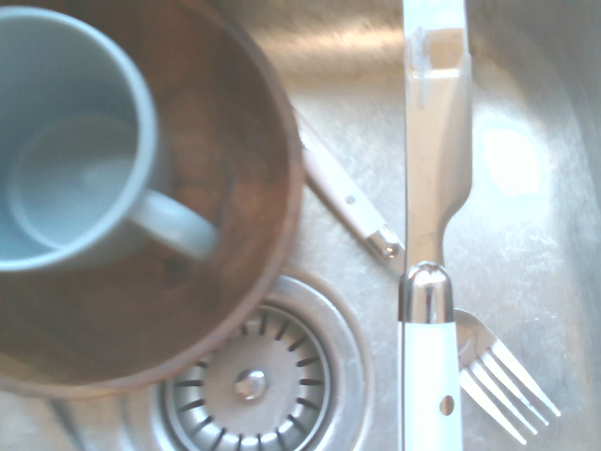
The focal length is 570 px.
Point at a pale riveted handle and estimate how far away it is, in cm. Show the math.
Pixel: (342, 194)
Edges: (328, 206), (356, 184)
Span in the image = √((356 − 328)² + (206 − 184)²) = 36 px
True span ≈ 1.8 cm
Depth = focal length × true span ÷ span in the image = 570 × 1.8 ÷ 36 = 28.5 cm
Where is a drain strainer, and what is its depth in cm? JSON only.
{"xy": [253, 382], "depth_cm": 27.5}
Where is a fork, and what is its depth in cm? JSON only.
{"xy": [502, 371], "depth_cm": 26.7}
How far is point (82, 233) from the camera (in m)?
0.255
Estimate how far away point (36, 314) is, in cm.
24.7
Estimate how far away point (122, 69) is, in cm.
19.6
